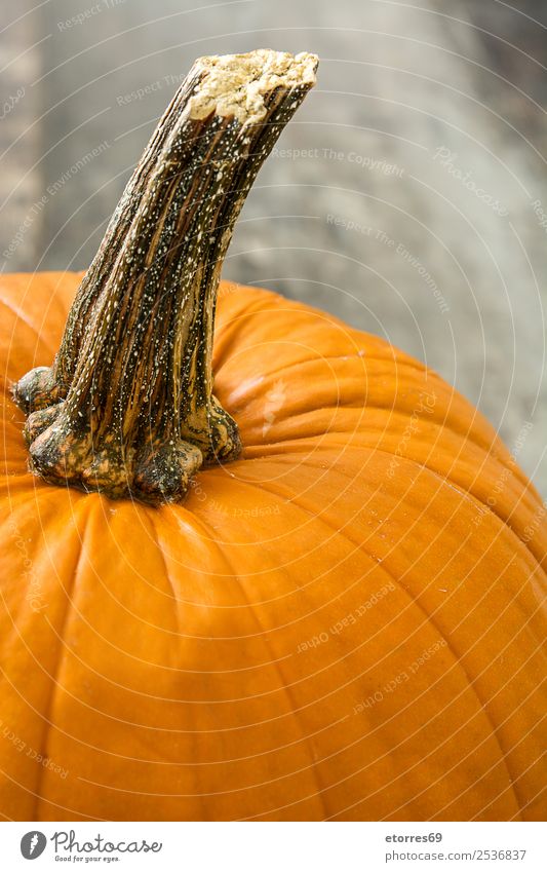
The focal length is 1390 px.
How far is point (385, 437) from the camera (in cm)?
41.1
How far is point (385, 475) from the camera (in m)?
0.39
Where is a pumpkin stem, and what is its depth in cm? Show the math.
Pixel: (162, 293)
Edge pixels: (91, 487), (251, 52)
Size in pixels = sqrt((251 - 91)**2 + (487 - 52)**2) = 463 px
Real size ~ 12.0 cm
Depth = focal length * real size / size in pixels = 1390 * 12.0 / 463 = 36.0 cm
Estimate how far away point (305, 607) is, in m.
0.35
